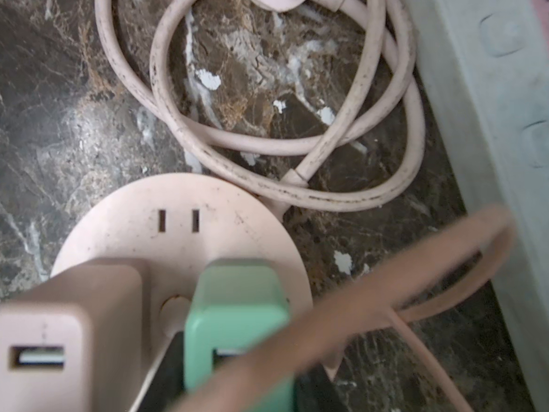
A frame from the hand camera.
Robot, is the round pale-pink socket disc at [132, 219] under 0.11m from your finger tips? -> Yes
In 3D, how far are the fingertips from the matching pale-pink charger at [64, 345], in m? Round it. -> 0.05m
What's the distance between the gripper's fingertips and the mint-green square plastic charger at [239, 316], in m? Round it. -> 0.03m
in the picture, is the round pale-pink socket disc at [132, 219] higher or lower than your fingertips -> Higher
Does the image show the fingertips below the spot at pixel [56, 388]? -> No
